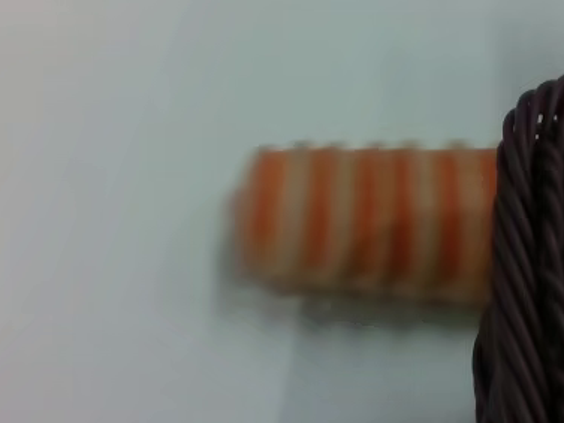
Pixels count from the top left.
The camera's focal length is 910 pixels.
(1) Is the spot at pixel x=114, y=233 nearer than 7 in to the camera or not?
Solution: No
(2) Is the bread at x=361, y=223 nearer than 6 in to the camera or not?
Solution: No
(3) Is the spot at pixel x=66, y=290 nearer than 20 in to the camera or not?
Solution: Yes
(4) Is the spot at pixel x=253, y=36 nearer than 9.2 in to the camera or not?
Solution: No
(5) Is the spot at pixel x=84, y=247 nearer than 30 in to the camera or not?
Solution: Yes
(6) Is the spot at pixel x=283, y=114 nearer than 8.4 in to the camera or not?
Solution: No
